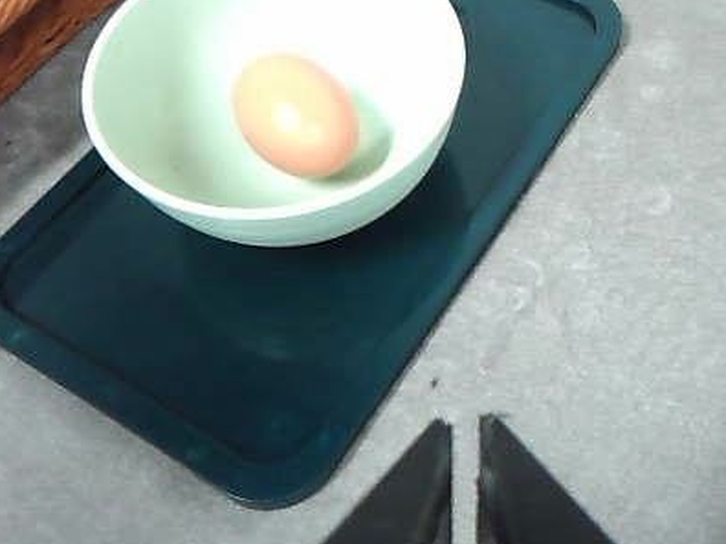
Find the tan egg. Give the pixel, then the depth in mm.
(296, 114), 311 mm
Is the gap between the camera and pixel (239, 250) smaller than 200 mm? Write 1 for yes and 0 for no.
0
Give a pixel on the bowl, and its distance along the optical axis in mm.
(164, 85), 328 mm
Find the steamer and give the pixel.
The camera can't see the steamer from here.
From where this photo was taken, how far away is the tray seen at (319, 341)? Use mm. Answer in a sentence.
The tray seen at (319, 341) appears at a camera distance of 308 mm.
